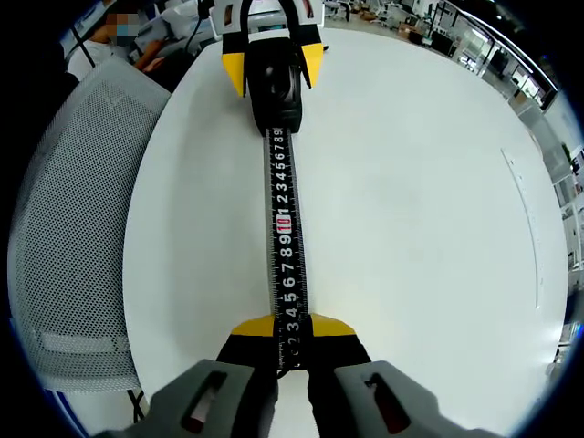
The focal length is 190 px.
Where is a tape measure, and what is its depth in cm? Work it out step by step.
Position in the image: (286, 265)
Opposite edges: (268, 253), (303, 250)
Size in the image = sqrt((303 - 268)^2 + (253 - 250)^2) = 35 px
True size: about 2.3 cm
Depth = focal length * true size / size in the image = 190 * 2.3 / 35 = 12.5 cm
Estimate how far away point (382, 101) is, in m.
0.191
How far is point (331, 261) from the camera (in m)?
0.138
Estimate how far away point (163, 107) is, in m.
0.225
